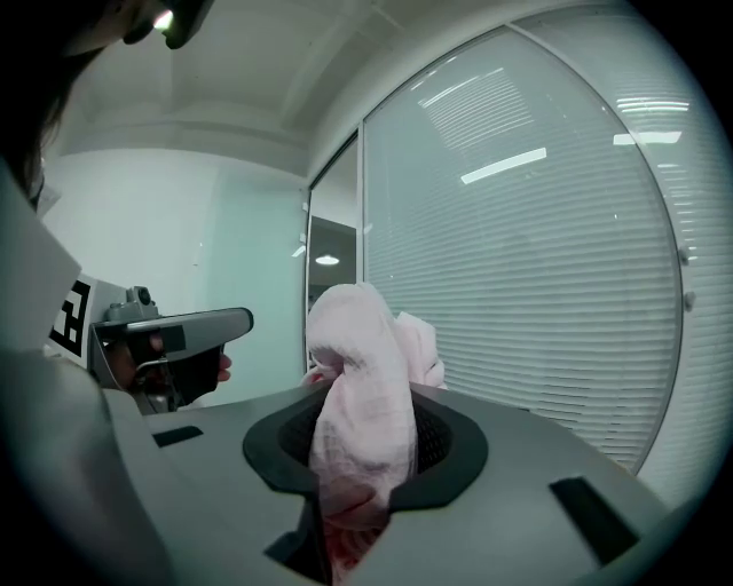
- Judging from the image, how far is the point at (415, 298) from the point at (292, 383)? Give it in centimeters.
- About 158.1 cm.
- How far do you reckon the point at (419, 231) is from the point at (441, 351)? Give it in centimeters.
- About 43.8 cm.
- Does the point at (415, 298) or the point at (263, 294) sit farther from the camera?
- The point at (263, 294).
- Which has the larger depth value, the point at (292, 383) or the point at (441, 351)?
- The point at (292, 383).
- What's the depth of the point at (509, 288) in this frame? Give it in centimeters.
- About 38.8 cm.
